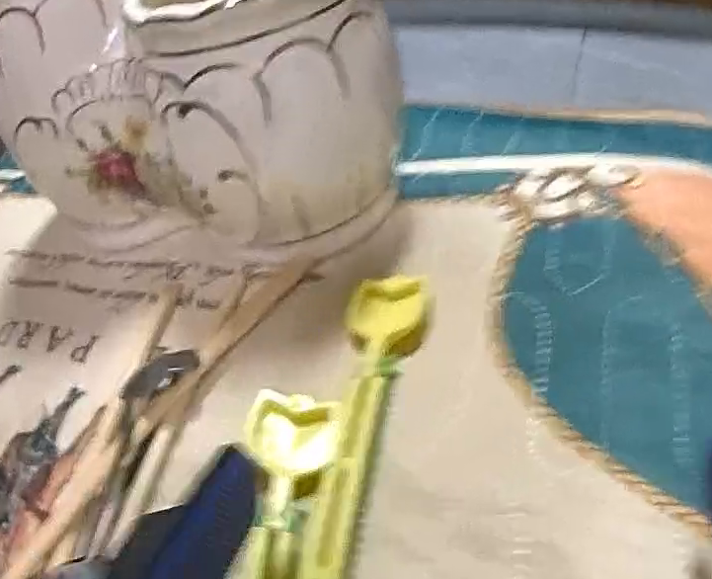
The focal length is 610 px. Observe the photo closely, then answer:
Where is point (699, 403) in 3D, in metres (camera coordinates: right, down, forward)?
(0.087, 0.030, 0.137)

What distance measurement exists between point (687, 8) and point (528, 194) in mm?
1467

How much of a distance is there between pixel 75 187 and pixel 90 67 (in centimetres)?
4.9

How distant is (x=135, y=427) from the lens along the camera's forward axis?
0.17m

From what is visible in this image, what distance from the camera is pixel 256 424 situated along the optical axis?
0.16 m

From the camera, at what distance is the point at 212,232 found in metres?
0.21

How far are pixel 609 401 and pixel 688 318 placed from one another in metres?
0.04

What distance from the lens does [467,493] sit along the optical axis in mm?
138

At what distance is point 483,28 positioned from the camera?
1534 millimetres

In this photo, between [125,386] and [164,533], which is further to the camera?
[125,386]

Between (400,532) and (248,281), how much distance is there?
0.353 ft

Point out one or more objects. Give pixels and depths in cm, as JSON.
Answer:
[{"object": "yellow-green plastic tools", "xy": [327, 521], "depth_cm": 13.5}]

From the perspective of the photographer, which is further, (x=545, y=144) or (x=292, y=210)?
(x=545, y=144)

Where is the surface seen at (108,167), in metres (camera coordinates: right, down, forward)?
(-0.091, -0.042, 0.204)

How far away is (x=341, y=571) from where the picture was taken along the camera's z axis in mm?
125

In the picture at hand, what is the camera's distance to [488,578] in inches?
4.79

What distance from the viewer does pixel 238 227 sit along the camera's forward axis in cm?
19.7

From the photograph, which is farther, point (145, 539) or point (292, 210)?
point (292, 210)
